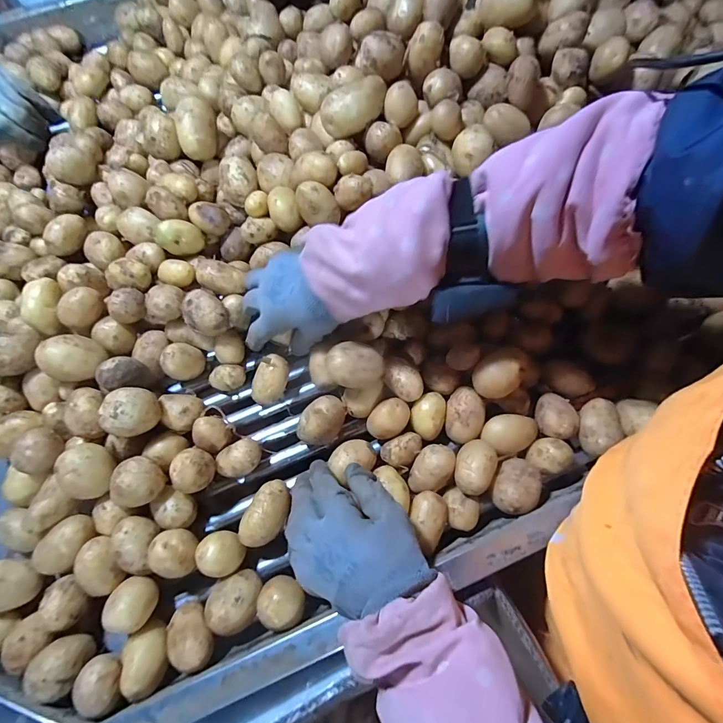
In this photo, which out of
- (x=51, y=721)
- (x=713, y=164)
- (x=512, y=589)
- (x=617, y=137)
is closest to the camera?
(x=713, y=164)

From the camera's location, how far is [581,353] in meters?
0.415

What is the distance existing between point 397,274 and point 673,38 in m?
0.459

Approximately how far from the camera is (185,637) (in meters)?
0.300

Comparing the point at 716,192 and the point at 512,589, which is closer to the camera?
the point at 716,192

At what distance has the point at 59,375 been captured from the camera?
36.9cm

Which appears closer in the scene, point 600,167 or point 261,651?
point 600,167

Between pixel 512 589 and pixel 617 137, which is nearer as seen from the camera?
pixel 617 137

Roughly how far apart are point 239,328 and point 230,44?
0.457 m

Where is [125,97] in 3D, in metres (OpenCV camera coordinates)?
(-0.338, -0.375, 0.547)

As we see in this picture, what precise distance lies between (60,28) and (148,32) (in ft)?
0.454

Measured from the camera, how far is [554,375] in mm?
394

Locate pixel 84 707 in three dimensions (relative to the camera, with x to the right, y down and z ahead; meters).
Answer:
(-0.214, 0.268, 0.274)

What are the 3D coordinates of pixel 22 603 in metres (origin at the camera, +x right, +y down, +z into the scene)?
(-0.302, 0.217, 0.321)

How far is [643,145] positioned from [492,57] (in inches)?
11.49

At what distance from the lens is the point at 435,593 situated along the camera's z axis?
248 millimetres

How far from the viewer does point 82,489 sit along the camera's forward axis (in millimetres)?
334

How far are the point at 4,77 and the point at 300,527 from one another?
66.8 centimetres

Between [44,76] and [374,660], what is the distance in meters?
0.799

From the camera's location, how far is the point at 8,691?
28.7cm

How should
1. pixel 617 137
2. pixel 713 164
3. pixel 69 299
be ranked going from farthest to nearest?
pixel 69 299 > pixel 617 137 > pixel 713 164

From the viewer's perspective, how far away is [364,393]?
37.9 centimetres

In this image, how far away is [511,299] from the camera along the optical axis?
311mm
